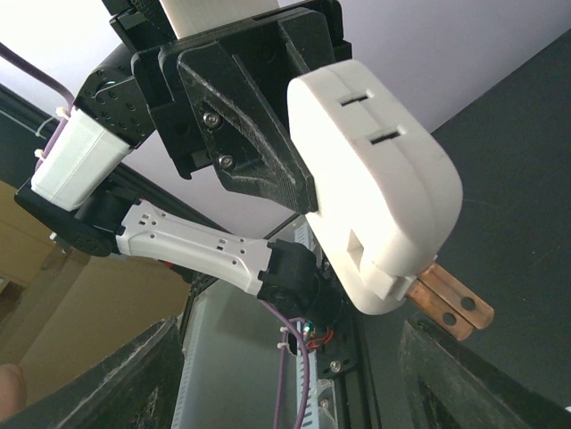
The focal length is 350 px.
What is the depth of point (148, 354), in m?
0.08
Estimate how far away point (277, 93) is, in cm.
16.0
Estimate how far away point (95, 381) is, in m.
0.06
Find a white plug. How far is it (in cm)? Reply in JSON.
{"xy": [389, 185], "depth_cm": 6.6}
